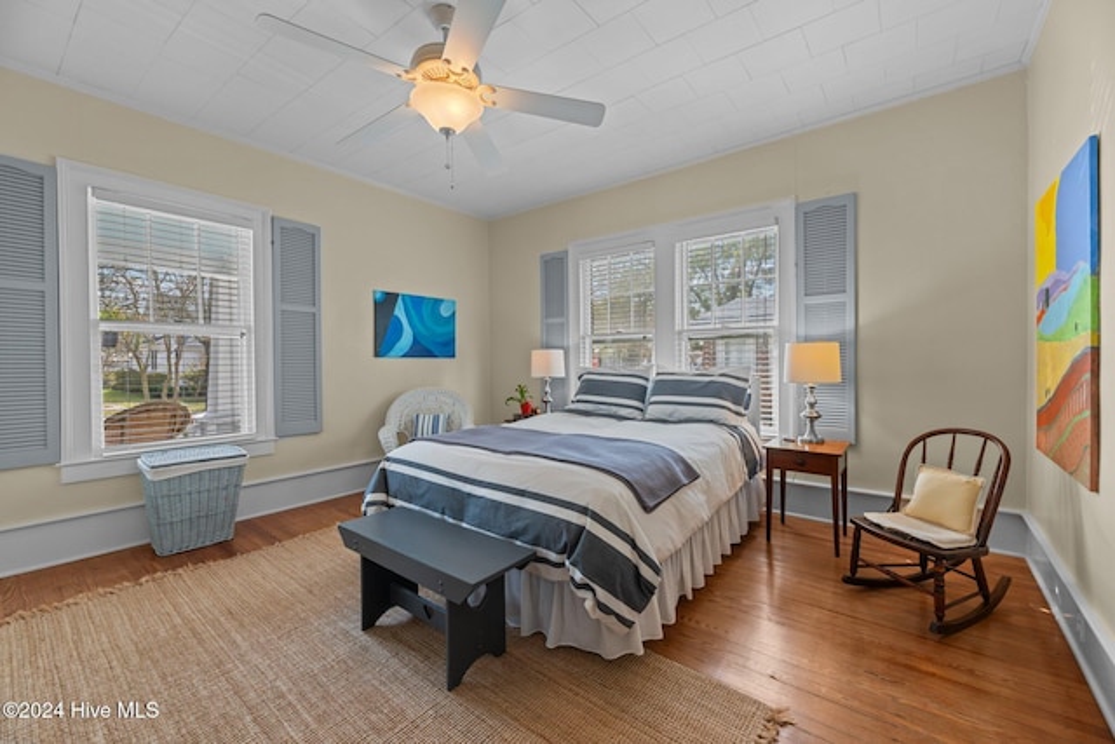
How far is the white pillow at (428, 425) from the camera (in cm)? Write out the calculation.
Opposite edges: (411, 426), (450, 425)
True span ≈ 35.4 cm
Apparent span = √((450 − 411)² + (426 − 425)²) = 39 px
Focal length ≈ 480 px
Distance = focal length × true span ÷ apparent span = 480 × 35.4 ÷ 39 = 435.7 cm
